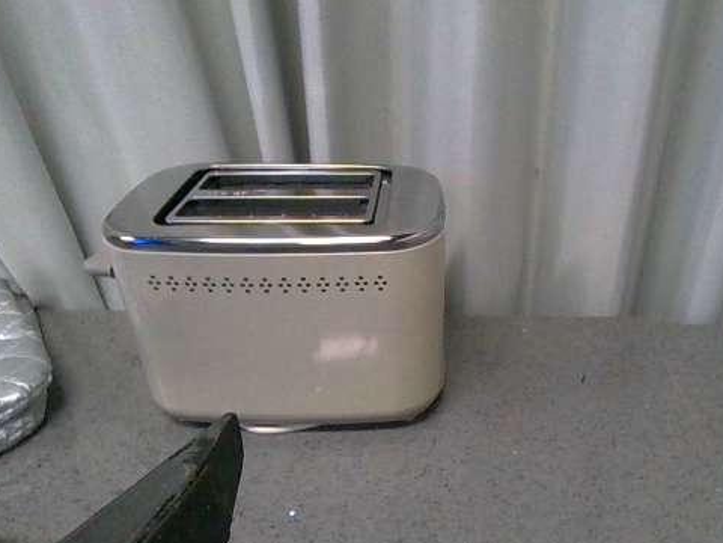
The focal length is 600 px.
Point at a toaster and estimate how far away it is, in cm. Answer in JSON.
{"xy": [280, 287], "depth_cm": 42.3}
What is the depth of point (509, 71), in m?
0.56
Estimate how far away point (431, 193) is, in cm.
47.8
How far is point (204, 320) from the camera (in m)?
0.44
